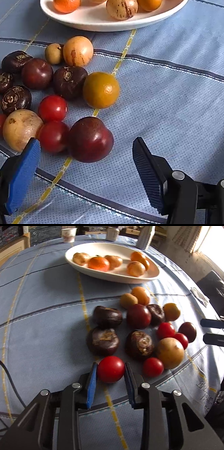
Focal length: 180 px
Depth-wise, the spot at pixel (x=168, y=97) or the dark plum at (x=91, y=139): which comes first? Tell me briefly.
The dark plum at (x=91, y=139) is closer.

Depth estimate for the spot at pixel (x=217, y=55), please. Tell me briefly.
It's about 0.193 metres away.

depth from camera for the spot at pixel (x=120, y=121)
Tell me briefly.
Approximately 0.178 metres.

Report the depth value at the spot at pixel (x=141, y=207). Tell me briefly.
Looks like 0.138 metres.

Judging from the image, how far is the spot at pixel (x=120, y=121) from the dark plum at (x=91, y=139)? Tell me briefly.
~0.047 metres

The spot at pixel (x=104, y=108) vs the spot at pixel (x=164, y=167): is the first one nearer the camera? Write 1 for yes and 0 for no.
0

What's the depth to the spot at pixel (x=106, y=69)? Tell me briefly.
0.208 metres or so.

